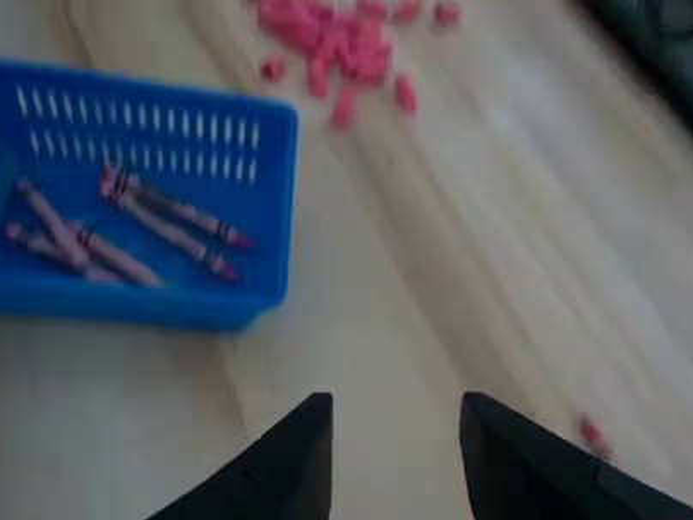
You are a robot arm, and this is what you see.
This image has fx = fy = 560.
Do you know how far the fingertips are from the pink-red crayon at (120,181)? Around 24.2 cm.
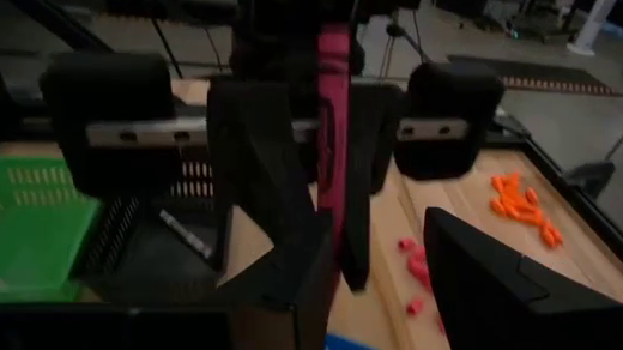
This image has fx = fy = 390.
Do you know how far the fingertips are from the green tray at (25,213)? Around 42.2 cm.
